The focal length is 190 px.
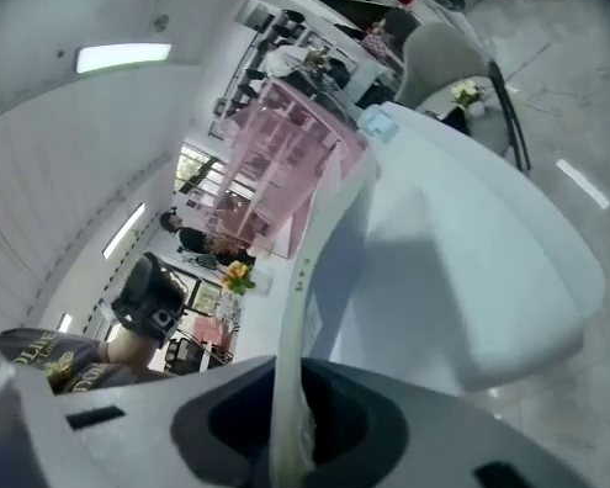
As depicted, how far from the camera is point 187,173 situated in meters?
4.598

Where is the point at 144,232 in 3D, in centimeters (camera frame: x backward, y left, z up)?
(-349.3, 365.4, 37.8)

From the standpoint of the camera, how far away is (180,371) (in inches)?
74.92

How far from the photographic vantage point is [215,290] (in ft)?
13.775

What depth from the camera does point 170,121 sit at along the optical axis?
8.226ft

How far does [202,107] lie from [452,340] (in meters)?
6.644

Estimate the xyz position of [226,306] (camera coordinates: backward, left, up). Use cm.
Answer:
(-368.5, 171.8, -132.4)

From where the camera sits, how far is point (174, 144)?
9.839ft

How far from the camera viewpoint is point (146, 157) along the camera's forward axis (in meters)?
2.395

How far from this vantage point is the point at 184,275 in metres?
3.904

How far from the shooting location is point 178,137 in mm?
2970

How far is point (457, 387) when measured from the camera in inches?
4.70

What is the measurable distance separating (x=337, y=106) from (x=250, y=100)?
1440 mm

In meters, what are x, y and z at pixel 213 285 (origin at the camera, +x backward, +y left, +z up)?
(-4.242, 2.267, -0.987)
